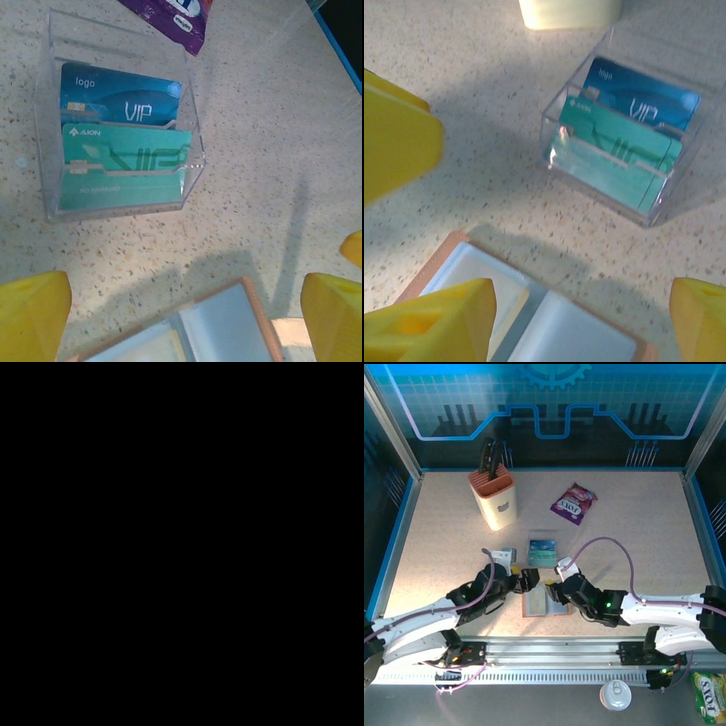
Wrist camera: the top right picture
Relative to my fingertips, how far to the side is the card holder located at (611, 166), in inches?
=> 0.9 in to the right.
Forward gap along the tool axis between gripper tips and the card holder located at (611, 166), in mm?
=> Around 128 mm.
